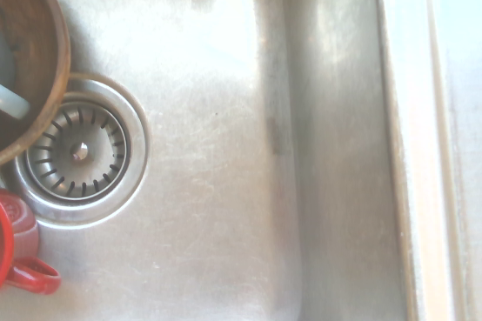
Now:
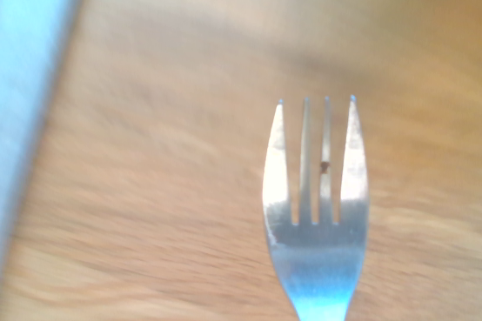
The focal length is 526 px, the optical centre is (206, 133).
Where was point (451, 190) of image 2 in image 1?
out of view
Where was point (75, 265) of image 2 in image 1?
out of view
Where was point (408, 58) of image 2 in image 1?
out of view
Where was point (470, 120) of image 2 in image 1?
out of view
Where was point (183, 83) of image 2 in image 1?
out of view
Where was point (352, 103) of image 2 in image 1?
out of view
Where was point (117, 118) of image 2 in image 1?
out of view
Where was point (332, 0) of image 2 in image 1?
out of view
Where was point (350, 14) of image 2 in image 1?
out of view
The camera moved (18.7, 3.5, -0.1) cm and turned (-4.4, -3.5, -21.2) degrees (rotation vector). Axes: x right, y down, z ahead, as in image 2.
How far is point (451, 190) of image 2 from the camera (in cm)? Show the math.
Match in image 1: out of view, so can't triangulate
Depth by eye ≈ 22.2 cm
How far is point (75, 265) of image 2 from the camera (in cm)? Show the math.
Match in image 1: out of view, so can't triangulate
Depth by eye ≈ 21.7 cm
